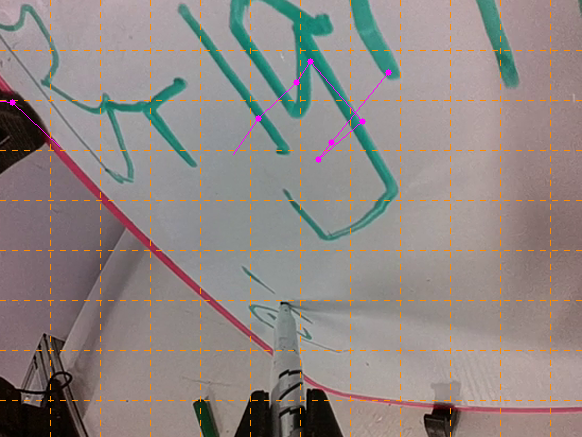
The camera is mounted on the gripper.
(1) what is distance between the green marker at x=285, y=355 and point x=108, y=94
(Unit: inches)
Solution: 3.6
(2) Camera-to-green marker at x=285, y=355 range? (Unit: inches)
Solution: 4.3
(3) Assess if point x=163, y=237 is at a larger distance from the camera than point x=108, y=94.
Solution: Yes.
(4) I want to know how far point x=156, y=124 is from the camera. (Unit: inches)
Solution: 3.5
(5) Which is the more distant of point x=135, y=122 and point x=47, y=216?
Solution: point x=47, y=216
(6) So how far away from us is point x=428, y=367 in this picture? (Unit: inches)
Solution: 6.0
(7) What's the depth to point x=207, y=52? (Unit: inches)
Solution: 2.7
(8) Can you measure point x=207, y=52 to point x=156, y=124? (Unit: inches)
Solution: 1.2
